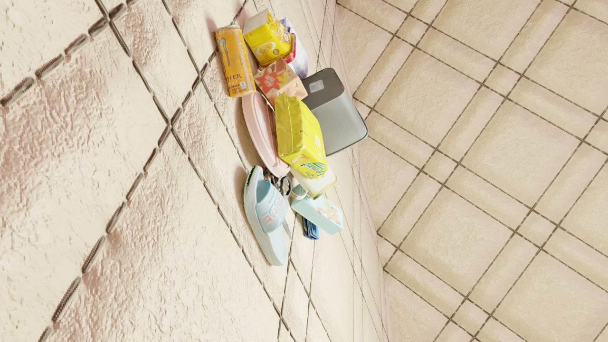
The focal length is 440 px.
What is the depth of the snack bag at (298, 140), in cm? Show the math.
Edge pixels: (295, 96), (307, 177)
True span: about 20.9 cm
Apparent span = sqrt((307 - 295)^2 + (177 - 96)^2) = 82 px
Distance = focal length * true span / apparent span = 440 * 20.9 / 82 = 112.1 cm
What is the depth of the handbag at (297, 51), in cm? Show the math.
Edge pixels: (279, 20), (305, 78)
True span: about 20.5 cm
Apparent span = sqrt((305 - 279)^2 + (78 - 20)^2) = 64 px
Distance = focal length * true span / apparent span = 440 * 20.5 / 64 = 140.9 cm
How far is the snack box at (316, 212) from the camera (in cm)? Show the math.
Edge pixels: (292, 192), (342, 227)
True span: about 17.7 cm
Apparent span = sqrt((342 - 292)^2 + (227 - 192)^2) = 61 px
Distance = focal length * true span / apparent span = 440 * 17.7 / 61 = 127.7 cm
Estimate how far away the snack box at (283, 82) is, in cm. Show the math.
Edge pixels: (274, 61), (300, 100)
True span: about 11.9 cm
Apparent span = sqrt((300 - 274)^2 + (100 - 61)^2) = 47 px
Distance = focal length * true span / apparent span = 440 * 11.9 / 47 = 111.4 cm
